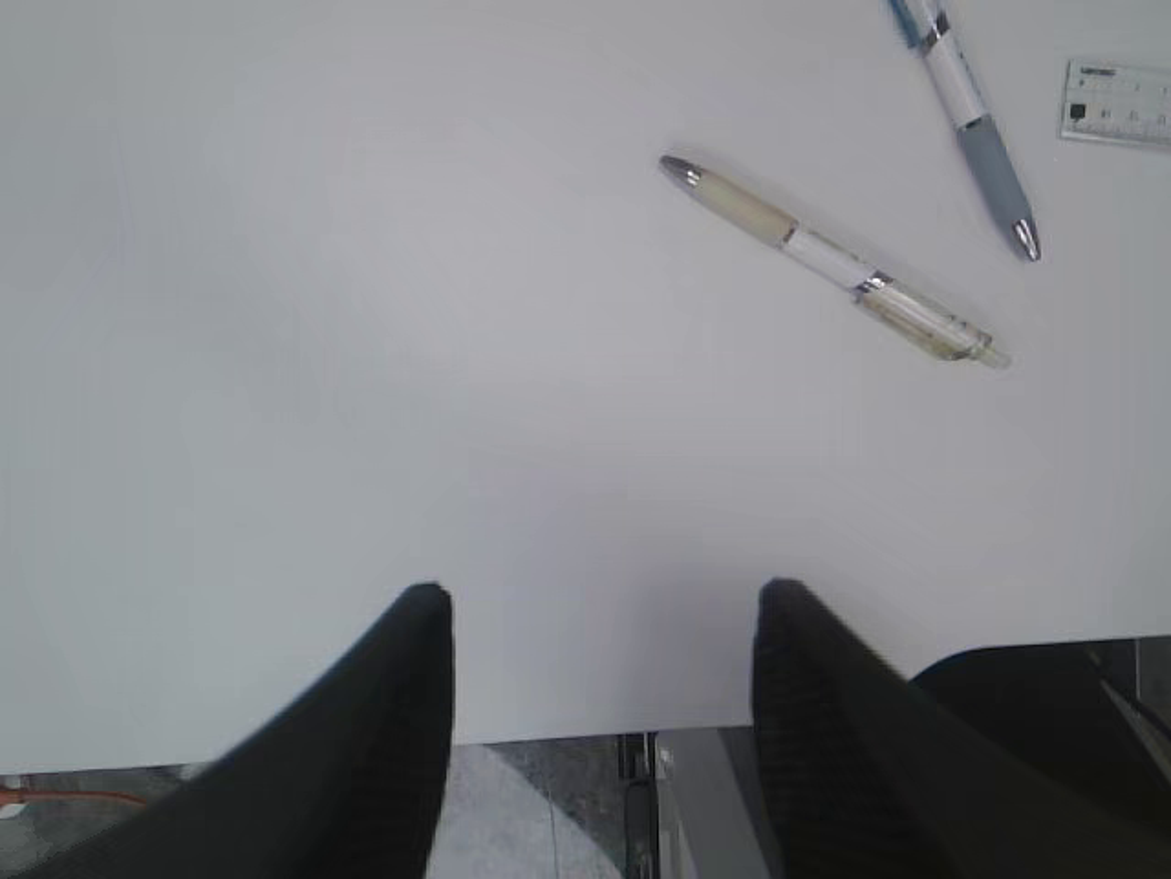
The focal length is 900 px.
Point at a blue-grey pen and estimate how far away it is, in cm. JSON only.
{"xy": [961, 108], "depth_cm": 32.9}
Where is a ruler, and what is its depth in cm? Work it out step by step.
Location: (1117, 101)
Edges: (1114, 142), (1122, 66)
Size in pixels = sqrt((1122 - 1114)^2 + (142 - 66)^2) = 76 px
Actual size: about 2.8 cm
Depth = focal length * actual size / size in pixels = 900 * 2.8 / 76 = 33.2 cm
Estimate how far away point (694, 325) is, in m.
0.339
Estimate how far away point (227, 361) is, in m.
0.338
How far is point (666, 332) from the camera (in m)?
0.339
